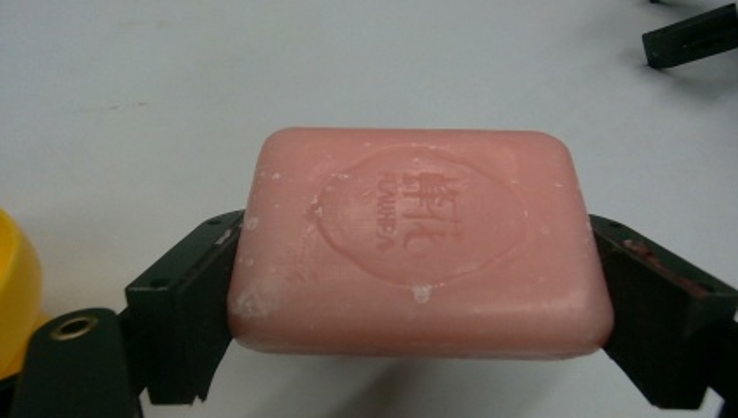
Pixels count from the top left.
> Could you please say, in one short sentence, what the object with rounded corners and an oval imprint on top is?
It is a bar of soap.
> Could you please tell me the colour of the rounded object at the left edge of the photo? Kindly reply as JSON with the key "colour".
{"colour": "yellow"}
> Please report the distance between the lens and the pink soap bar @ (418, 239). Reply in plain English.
0.075 metres from the camera.
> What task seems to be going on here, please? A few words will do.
Gripping a bar of soap.
